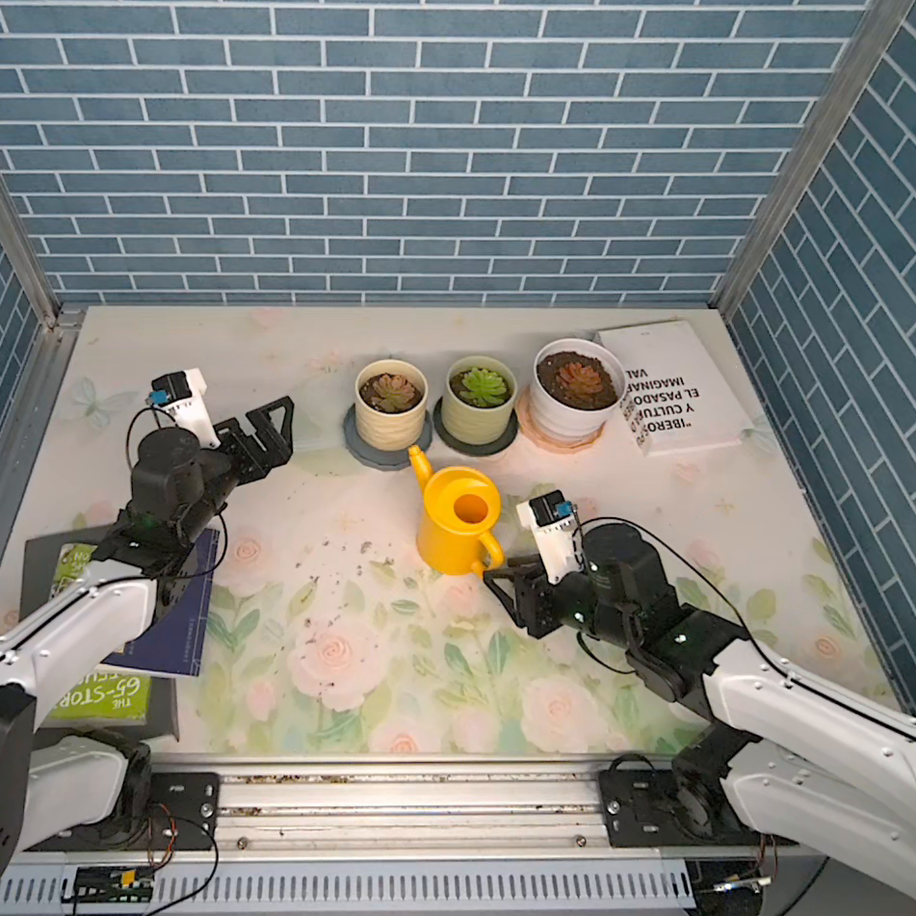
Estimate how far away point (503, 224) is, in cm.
114.3
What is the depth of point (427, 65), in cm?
93.9
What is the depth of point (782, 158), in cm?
105.6
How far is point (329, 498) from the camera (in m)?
1.007
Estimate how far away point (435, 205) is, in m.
1.112
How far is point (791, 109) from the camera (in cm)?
99.7
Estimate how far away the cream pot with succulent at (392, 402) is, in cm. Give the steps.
Edges: (392, 354), (392, 451)
Physical size ≈ 13.9 cm
Size in the image = 451 − 354 = 97 px
Focal length ≈ 710 px
Distance = focal length × physical size / size in the image = 710 × 13.9 / 97 = 101.7 cm
